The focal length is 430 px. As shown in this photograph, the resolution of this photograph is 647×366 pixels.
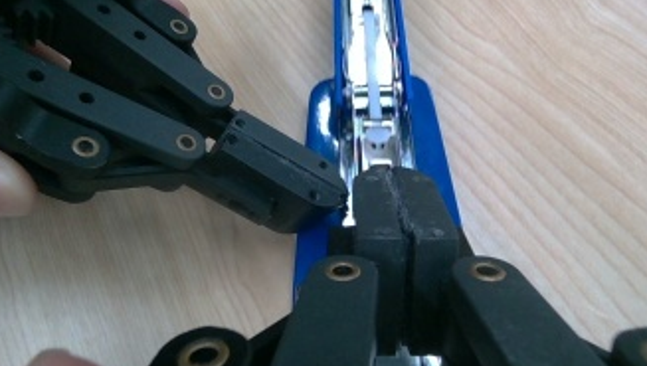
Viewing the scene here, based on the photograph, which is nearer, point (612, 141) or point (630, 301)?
point (630, 301)

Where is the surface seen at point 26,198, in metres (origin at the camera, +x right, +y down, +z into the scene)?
(-0.064, 0.003, 0.098)

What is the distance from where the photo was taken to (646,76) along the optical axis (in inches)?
6.83

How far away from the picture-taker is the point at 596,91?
172 millimetres

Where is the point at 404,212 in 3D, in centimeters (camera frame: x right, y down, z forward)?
(1.6, 0.6, 8.3)

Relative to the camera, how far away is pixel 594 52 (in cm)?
18.2

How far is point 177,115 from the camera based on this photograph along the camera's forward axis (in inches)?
4.89

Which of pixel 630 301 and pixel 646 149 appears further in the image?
pixel 646 149

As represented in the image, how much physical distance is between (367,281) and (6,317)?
0.14 m

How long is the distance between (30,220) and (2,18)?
0.09 meters

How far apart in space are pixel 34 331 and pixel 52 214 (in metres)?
0.04

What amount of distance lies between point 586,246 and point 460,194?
0.05 metres

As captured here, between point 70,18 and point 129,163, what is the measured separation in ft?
0.13

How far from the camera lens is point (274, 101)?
7.21 inches

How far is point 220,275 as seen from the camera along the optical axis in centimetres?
15.0

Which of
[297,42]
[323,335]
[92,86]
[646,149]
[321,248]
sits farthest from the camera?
[297,42]

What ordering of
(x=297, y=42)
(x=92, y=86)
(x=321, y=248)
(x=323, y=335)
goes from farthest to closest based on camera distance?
(x=297, y=42) → (x=321, y=248) → (x=92, y=86) → (x=323, y=335)

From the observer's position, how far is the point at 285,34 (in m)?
0.20

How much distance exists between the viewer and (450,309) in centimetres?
7.0

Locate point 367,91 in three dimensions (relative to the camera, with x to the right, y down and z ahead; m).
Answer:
(0.014, -0.029, 0.136)

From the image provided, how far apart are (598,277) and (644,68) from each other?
10.2cm

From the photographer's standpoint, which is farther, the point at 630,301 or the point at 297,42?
the point at 297,42

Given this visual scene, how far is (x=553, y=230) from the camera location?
14.6cm
